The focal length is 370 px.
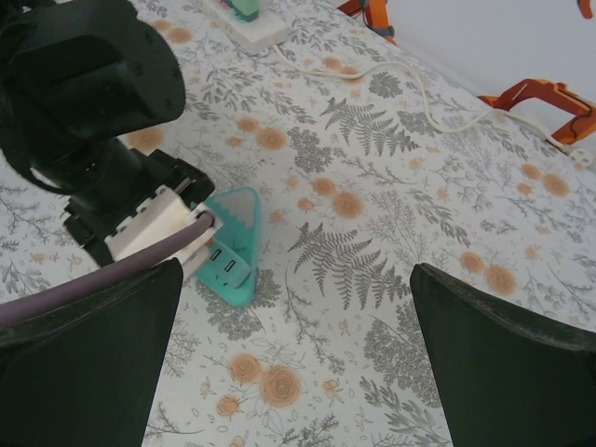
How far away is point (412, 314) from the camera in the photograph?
430 mm

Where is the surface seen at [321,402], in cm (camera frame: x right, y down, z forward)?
(2.2, 18.6, 37.4)

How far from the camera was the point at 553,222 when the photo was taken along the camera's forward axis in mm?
516

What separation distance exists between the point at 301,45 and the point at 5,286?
55.0cm

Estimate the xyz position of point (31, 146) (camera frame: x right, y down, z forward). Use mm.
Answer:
(-162, -46, 219)

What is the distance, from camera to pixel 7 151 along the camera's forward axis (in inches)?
8.46

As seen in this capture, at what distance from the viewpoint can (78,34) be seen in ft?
0.585

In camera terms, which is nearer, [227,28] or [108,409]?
[108,409]

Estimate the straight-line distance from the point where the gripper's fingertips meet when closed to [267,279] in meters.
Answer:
0.286

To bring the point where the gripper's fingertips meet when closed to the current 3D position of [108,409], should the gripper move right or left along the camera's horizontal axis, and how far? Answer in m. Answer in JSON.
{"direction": "left", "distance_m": 0.048}

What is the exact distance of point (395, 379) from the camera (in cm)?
39.3

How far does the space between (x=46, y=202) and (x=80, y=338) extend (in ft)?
1.466

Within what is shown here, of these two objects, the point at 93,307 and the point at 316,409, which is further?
the point at 316,409

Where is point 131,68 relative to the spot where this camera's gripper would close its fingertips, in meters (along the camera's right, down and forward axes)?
(-0.089, -0.102, 0.048)

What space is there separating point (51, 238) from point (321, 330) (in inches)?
12.98

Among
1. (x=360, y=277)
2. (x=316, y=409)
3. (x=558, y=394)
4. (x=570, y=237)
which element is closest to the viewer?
(x=558, y=394)

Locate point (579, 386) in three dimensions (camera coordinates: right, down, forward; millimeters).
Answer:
(45, 27, 59)

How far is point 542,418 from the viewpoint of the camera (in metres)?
0.069

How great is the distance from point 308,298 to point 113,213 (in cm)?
23.2

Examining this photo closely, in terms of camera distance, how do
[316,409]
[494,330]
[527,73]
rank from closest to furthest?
[494,330] < [316,409] < [527,73]

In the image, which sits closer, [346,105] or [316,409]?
[316,409]

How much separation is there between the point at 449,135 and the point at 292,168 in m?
0.259

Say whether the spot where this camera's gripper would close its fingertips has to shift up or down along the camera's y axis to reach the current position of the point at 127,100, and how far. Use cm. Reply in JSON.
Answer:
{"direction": "up", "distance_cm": 8.7}

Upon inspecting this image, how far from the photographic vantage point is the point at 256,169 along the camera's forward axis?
500 millimetres

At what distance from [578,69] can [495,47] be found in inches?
4.72

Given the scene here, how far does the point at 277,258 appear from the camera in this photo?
443mm

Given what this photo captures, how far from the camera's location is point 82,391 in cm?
8.3
